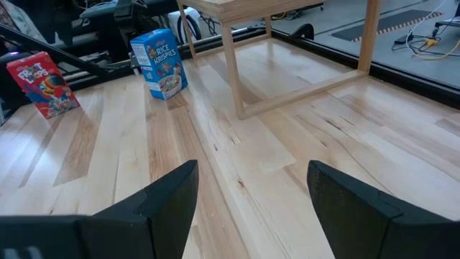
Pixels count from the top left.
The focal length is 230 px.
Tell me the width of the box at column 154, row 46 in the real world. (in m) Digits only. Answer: 0.081
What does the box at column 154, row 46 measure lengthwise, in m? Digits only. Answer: 0.127
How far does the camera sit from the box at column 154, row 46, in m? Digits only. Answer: 0.435
